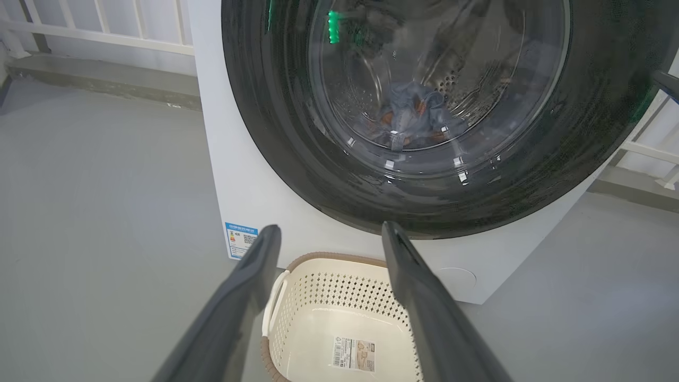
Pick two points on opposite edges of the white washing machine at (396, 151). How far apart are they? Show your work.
Actual size ≈ 53.2 cm
Edges: (209, 151), (613, 151)
Size in the image = 613 − 209 = 404 px
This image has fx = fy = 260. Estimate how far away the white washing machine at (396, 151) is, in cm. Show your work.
Distance = focal length × actual size / size in the image = 260 × 53.2 / 404 = 34.2 cm
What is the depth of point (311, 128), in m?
0.352
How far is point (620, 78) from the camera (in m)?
0.244
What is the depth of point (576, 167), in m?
0.305
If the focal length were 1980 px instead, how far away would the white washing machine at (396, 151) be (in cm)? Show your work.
Distance = focal length × actual size / size in the image = 1980 × 53.2 / 404 = 260.7 cm
